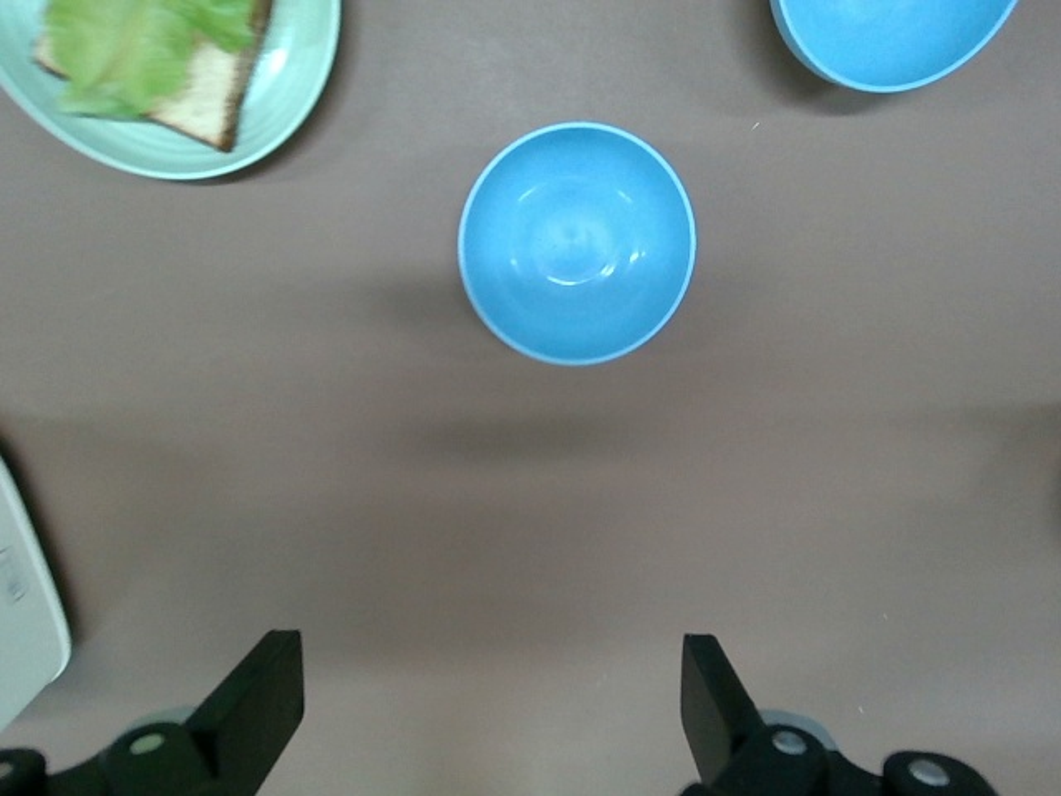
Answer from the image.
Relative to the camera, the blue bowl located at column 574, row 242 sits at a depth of 40 centimeters.
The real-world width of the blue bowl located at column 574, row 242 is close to 14 centimeters.
